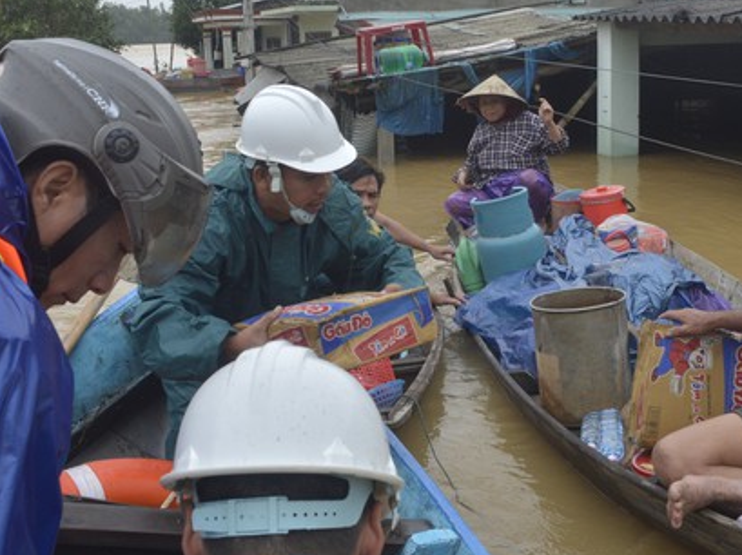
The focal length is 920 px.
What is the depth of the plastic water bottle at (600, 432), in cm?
460.2
